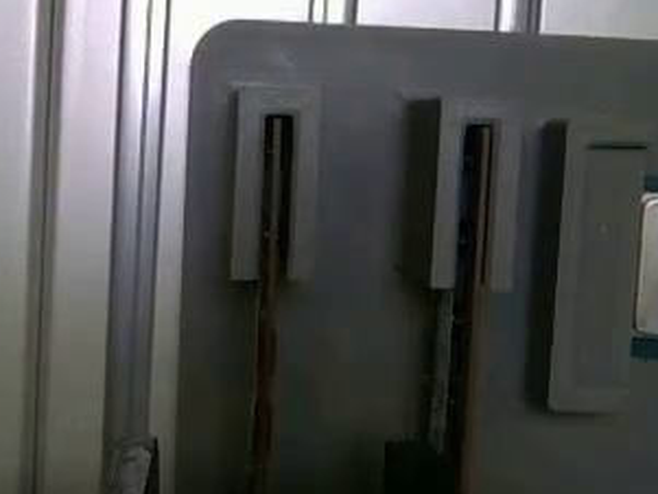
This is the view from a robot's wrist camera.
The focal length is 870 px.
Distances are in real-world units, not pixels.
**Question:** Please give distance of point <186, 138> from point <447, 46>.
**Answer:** 56 mm

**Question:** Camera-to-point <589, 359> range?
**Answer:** 180 mm

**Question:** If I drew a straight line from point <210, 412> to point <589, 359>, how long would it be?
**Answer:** 76 mm

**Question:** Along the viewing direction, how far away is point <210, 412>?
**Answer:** 179 mm

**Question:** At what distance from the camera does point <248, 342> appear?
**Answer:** 178 mm

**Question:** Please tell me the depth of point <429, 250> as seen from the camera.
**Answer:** 165 mm

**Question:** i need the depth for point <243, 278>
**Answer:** 175 mm

